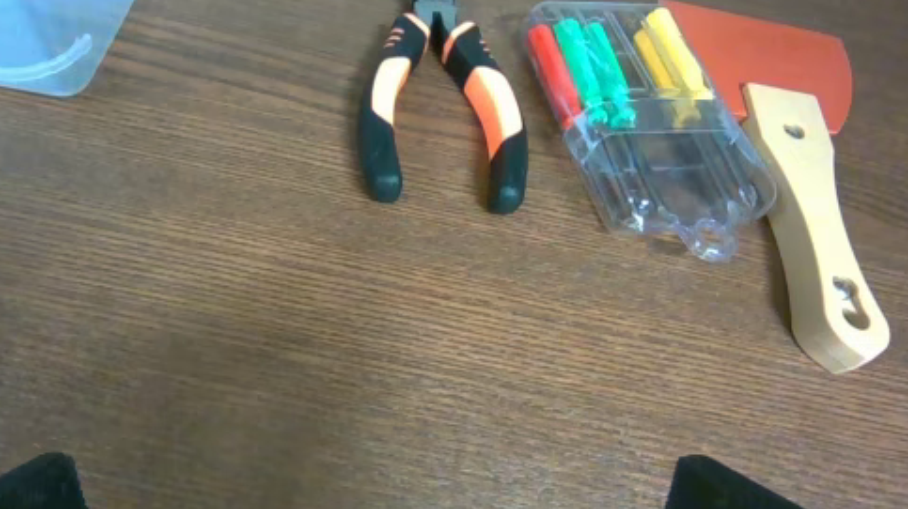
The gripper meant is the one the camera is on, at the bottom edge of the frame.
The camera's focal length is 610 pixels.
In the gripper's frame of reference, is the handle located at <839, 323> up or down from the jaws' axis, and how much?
1.4 inches down.
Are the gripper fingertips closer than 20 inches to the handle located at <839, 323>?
Yes.
